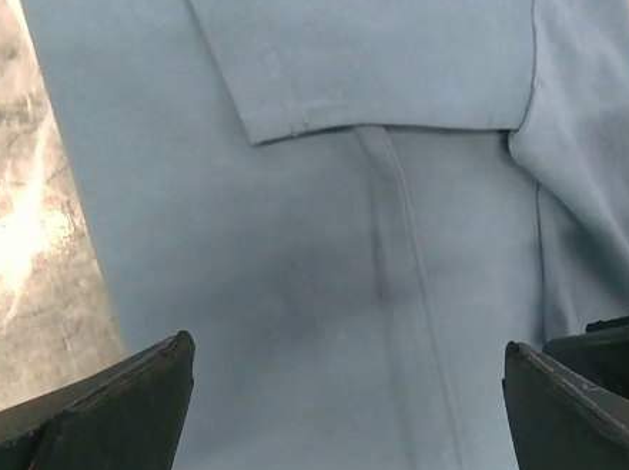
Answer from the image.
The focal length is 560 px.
(1) How far forward, along the gripper's axis, is the blue cloth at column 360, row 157 from the tips of the jaws?
A: 17.2 centimetres
B: 11.5 centimetres
Solution: B
(2) Does the extended centerline of the gripper come within 1.1 centimetres of the blue cloth?
A: Yes
B: No
Solution: B
